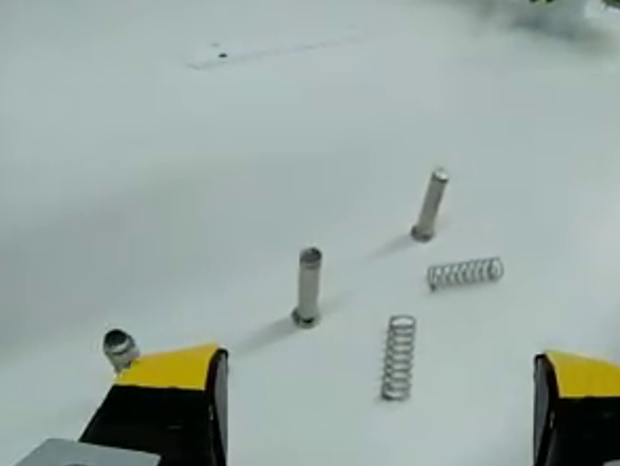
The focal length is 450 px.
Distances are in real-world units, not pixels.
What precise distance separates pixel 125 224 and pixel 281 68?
0.28m

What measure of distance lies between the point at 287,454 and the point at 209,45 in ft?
1.61

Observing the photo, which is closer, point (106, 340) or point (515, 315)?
point (106, 340)

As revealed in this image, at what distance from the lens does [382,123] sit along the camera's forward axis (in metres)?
0.42

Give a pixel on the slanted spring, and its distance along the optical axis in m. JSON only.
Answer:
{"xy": [399, 355], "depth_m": 0.251}

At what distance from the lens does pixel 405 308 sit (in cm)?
27.5

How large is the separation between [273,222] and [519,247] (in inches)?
7.33

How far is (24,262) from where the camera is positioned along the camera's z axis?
27.3 centimetres

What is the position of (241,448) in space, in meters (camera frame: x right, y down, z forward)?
(-0.038, 0.110, 0.209)

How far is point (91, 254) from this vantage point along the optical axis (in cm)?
28.7

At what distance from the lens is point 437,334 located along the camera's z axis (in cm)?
26.2

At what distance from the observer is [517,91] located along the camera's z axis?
0.51 m

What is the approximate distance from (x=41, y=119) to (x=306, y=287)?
348mm

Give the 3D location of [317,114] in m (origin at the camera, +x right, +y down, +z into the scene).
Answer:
(0.006, -0.115, 0.428)

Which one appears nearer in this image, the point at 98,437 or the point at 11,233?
the point at 98,437

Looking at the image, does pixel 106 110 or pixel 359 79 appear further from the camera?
pixel 359 79

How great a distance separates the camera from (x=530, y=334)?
25.9 cm

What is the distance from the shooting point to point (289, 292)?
0.920 ft
